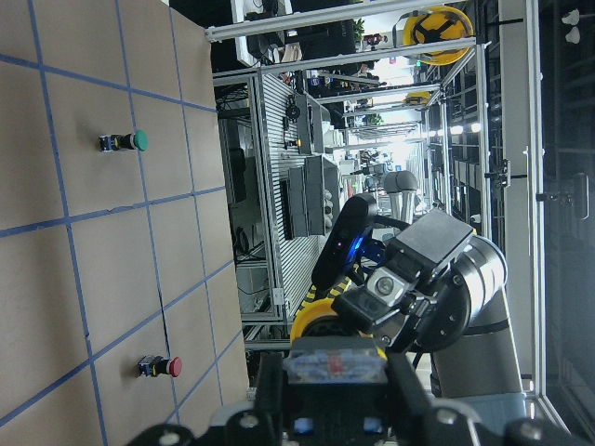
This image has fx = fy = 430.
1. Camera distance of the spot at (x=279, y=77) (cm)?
roughly 229.0 cm
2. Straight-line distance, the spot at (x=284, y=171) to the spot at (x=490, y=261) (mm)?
roughly 1898 mm
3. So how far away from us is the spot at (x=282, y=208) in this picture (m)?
roughly 2.172 m
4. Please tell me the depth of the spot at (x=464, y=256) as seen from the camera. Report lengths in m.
roughly 0.316 m
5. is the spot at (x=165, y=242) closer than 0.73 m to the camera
nope
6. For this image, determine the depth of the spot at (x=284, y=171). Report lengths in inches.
roughly 87.9 in
